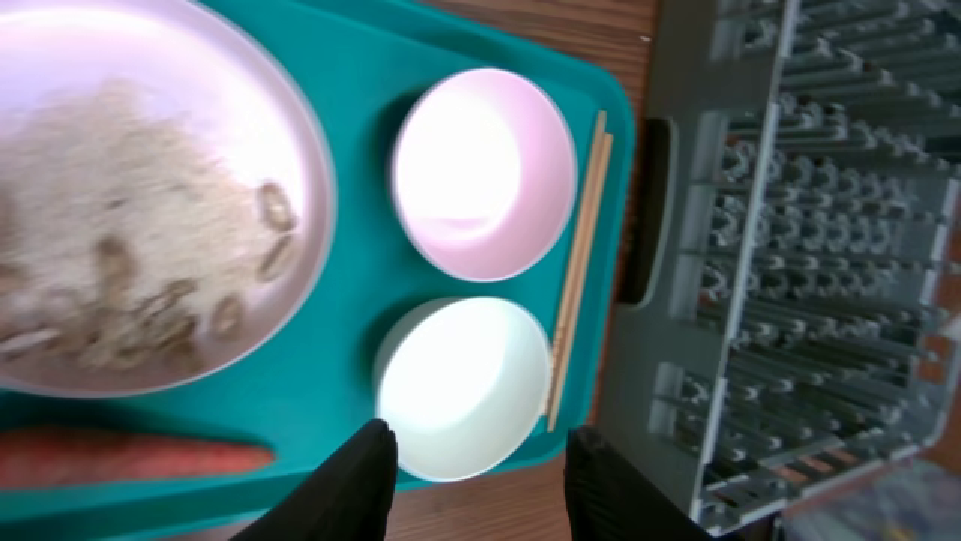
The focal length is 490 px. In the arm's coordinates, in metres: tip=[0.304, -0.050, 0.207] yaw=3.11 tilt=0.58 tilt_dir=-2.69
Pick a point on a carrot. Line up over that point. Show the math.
Carrot: at (51, 456)
Where the gripper would land: (293, 269)
Error right in the image ≈ -0.110 m
Error up in the image ≈ -0.074 m
Image right, in the arm's axes = (cos(yaw), sin(yaw)) = (cos(3.11), sin(3.11)) = (-1.000, 0.032)
Image up, in the arm's axes = (-sin(yaw), cos(yaw)) = (-0.032, -1.000)
Move = error right × image right + error up × image up = -0.110 × (-1.000, 0.032) + (-0.074) × (-0.032, -1.000) = (0.112, 0.070) m
Goal = tip + move = (0.304, -0.050) + (0.112, 0.070) = (0.416, 0.020) m
Length of the move = √(0.112² + 0.070²) = 0.132 m
Lined up already (within 0.02 m)? 0.132 ≥ 0.02, so no
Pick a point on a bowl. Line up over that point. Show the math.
Bowl: at (485, 158)
Where the gripper would land: (293, 269)
Error right in the image ≈ 0.122 m
Error up in the image ≈ 0.062 m
Image right, in the arm's axes = (cos(yaw), sin(yaw)) = (cos(3.11), sin(3.11)) = (-1.000, 0.032)
Image up, in the arm's axes = (-sin(yaw), cos(yaw)) = (-0.032, -1.000)
Move = error right × image right + error up × image up = 0.122 × (-1.000, 0.032) + 0.062 × (-0.032, -1.000) = (-0.124, -0.058) m
Goal = tip + move = (0.304, -0.050) + (-0.124, -0.058) = (0.180, -0.108) m
Length of the move = √((-0.124)² + (-0.058)²) = 0.137 m
Lined up already (within 0.02 m)? 0.137 ≥ 0.02, so no
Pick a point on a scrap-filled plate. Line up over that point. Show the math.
Scrap-filled plate: at (168, 193)
Where the gripper would land: (293, 269)
Error right in the image ≈ -0.054 m
Error up in the image ≈ 0.042 m
Image right, in the arm's axes = (cos(yaw), sin(yaw)) = (cos(3.11), sin(3.11)) = (-1.000, 0.032)
Image up, in the arm's axes = (-sin(yaw), cos(yaw)) = (-0.032, -1.000)
Move = error right × image right + error up × image up = -0.054 × (-1.000, 0.032) + 0.042 × (-0.032, -1.000) = (0.053, -0.044) m
Goal = tip + move = (0.304, -0.050) + (0.053, -0.044) = (0.357, -0.094) m
Length of the move = √(0.053² + (-0.044)²) = 0.069 m
Lined up already (within 0.02 m)? 0.069 ≥ 0.02, so no
